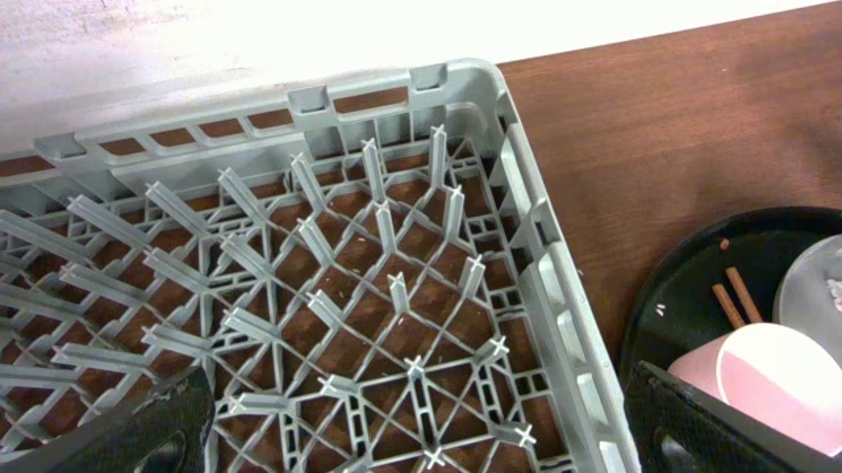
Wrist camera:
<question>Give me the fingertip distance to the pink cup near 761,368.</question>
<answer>The gap is 27.7 centimeters.</answer>
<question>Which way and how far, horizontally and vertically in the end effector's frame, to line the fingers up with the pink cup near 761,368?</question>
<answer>The gripper should go 21.3 centimeters to the right and 11.8 centimeters down.</answer>
